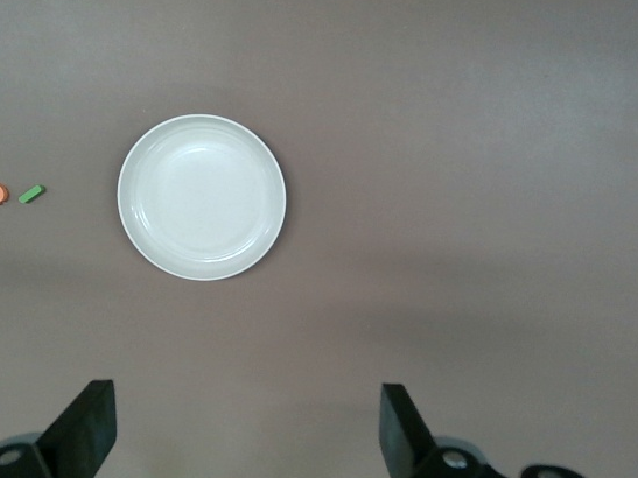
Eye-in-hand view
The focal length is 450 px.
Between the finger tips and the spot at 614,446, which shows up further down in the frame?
The spot at 614,446
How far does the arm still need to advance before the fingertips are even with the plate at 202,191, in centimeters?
39.9 centimeters
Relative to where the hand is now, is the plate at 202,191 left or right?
Left
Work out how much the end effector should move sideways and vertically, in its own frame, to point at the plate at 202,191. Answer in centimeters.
8.2 centimeters to the left, 6.0 centimeters up
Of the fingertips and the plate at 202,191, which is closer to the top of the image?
The plate at 202,191
